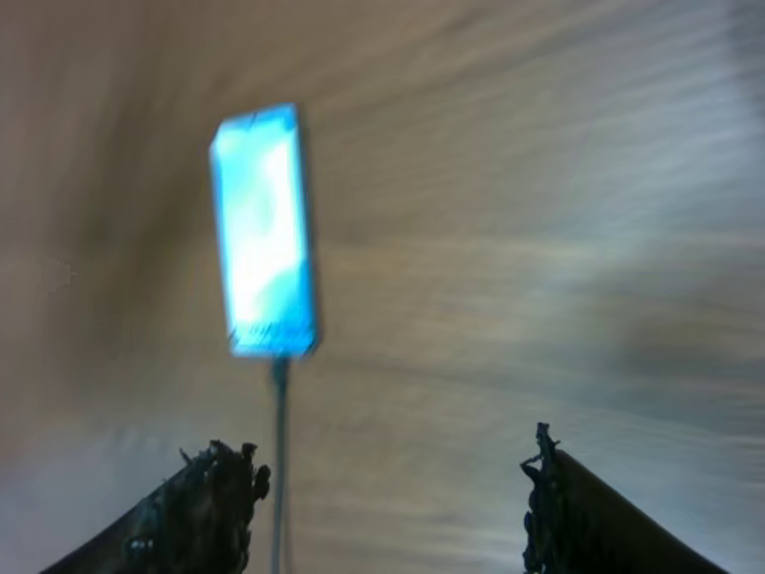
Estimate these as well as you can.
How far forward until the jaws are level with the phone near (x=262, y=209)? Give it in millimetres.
Roughly 262 mm

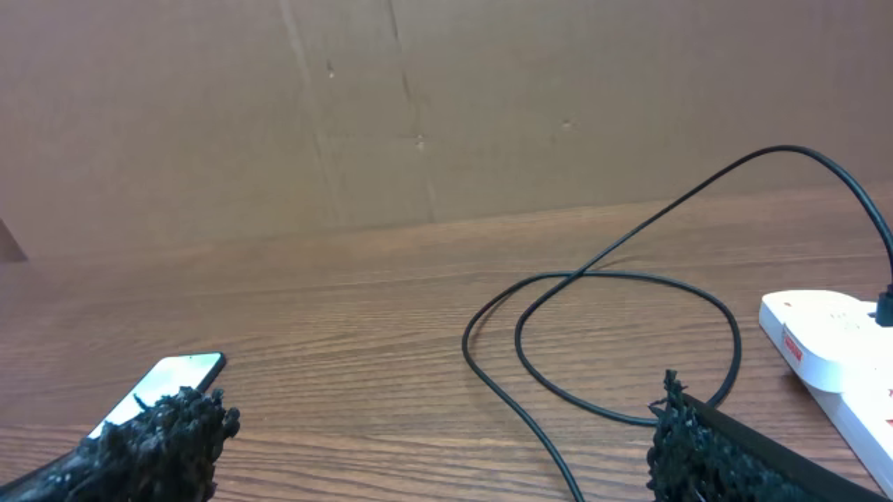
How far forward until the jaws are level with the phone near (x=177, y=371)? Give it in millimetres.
Roughly 270 mm

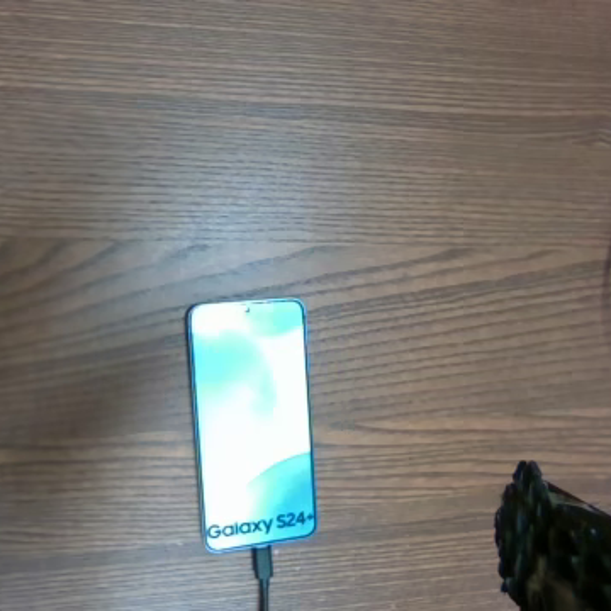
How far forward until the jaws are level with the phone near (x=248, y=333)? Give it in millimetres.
Roughly 234 mm

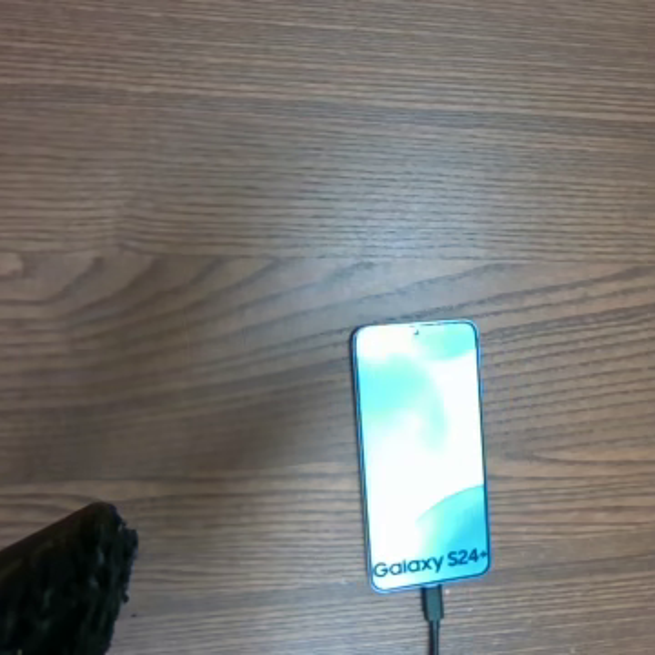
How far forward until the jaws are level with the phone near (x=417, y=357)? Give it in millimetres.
Roughly 234 mm

